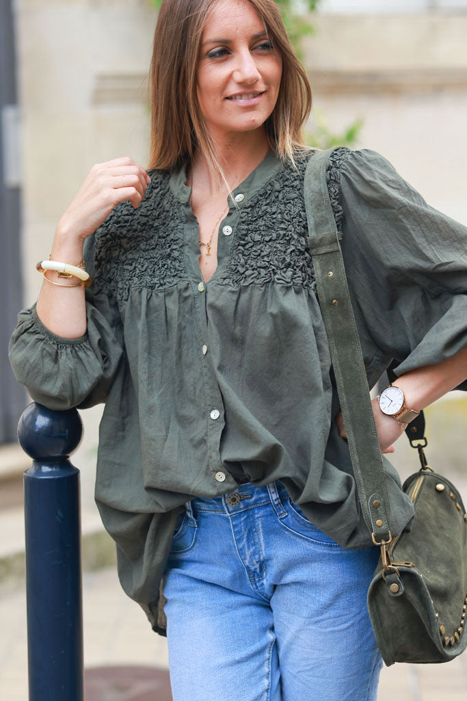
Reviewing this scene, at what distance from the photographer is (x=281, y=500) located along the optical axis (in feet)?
12.0

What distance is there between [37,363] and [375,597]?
714mm

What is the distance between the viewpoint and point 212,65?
381cm

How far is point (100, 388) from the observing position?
12.9ft

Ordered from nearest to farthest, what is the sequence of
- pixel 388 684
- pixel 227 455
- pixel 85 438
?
pixel 227 455
pixel 388 684
pixel 85 438

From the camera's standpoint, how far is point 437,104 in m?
10.7

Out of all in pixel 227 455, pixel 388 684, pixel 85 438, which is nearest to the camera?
pixel 227 455

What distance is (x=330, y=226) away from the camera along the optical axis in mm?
3659

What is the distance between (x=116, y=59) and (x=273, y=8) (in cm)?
515

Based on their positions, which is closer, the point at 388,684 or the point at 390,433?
the point at 390,433

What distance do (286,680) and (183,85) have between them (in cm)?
108

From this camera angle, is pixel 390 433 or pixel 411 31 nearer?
pixel 390 433

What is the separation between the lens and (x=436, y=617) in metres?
3.59

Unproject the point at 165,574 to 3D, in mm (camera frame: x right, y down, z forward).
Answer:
(-122, 399, 3880)

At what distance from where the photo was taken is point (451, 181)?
426 inches

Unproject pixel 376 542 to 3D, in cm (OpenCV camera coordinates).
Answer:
(24, 32, 358)

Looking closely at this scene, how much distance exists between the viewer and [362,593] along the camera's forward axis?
369 cm

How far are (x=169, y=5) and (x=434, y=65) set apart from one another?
6.77 metres

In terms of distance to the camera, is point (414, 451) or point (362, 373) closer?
point (362, 373)

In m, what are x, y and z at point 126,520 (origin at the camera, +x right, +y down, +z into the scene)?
(-0.19, 0.30, 3.87)

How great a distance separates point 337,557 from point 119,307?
622 millimetres

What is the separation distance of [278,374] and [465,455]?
748 cm

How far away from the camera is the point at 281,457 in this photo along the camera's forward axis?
140 inches
